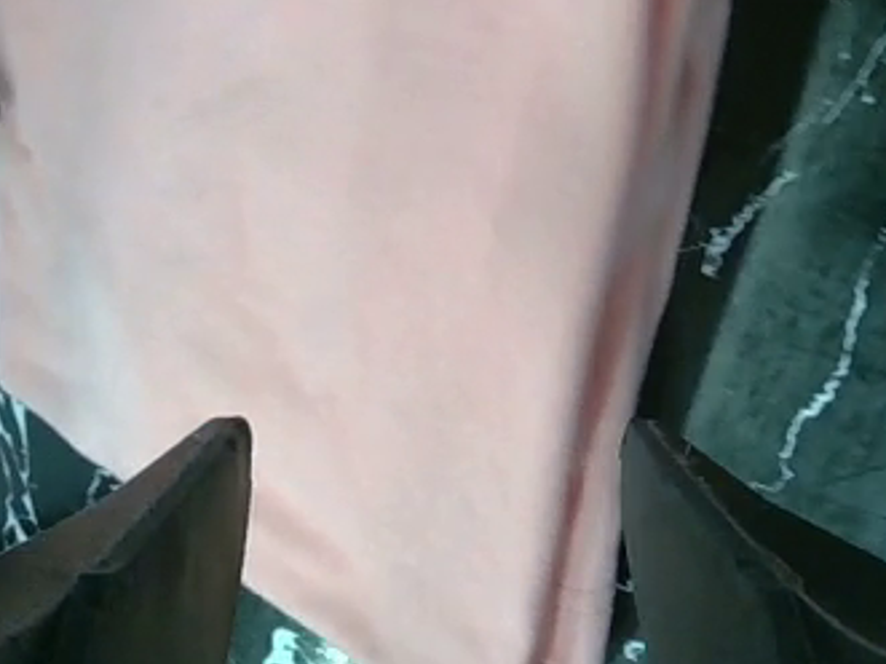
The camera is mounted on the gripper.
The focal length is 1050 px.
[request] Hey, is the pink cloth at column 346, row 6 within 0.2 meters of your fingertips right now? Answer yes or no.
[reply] yes
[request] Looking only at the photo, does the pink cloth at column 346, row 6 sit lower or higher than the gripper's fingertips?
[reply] higher
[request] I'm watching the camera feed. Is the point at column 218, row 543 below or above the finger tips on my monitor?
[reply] below
